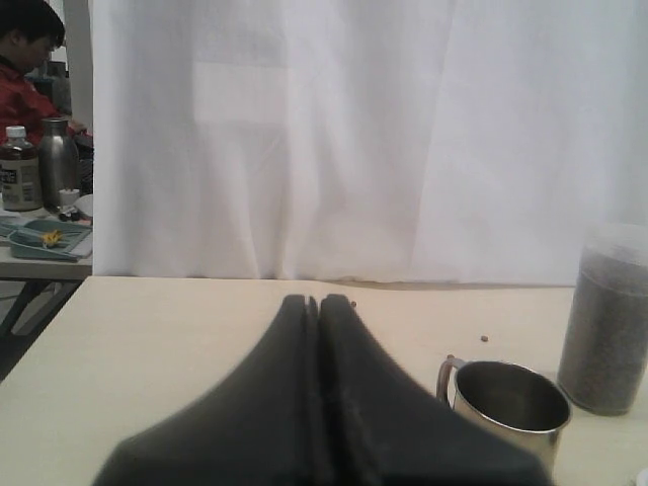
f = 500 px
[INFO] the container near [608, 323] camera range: 46.2 centimeters.
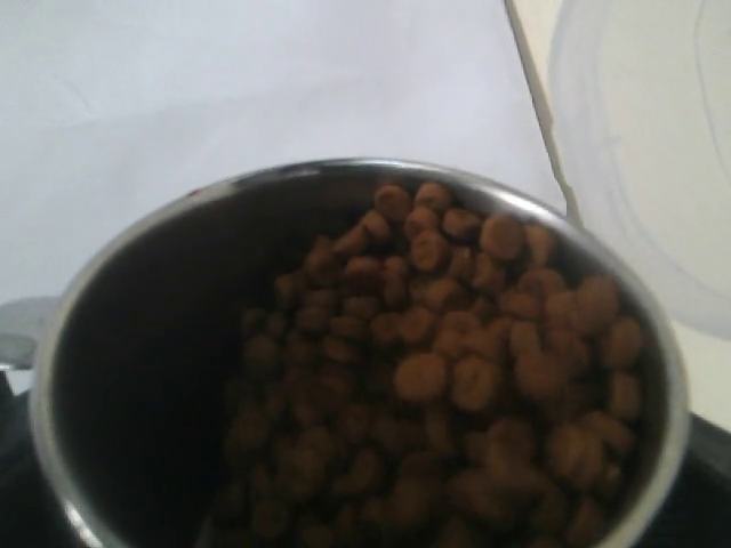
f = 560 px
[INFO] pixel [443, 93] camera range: 34.4 centimeters.
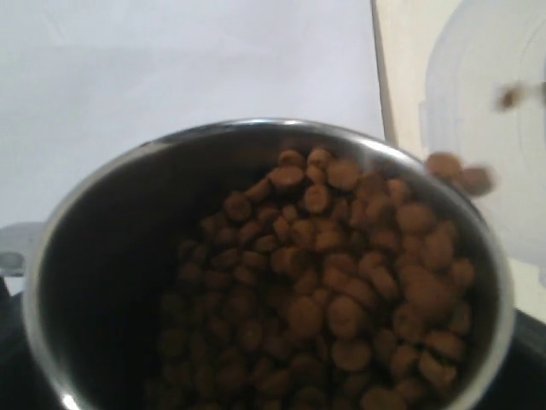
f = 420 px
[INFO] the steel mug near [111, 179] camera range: 9.7 centimeters.
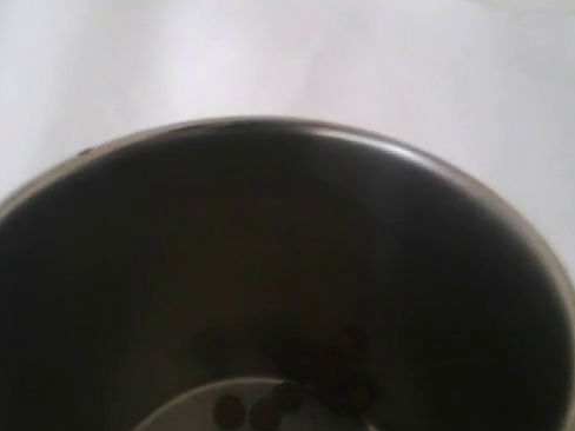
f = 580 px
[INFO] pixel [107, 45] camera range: 35.0 centimeters.
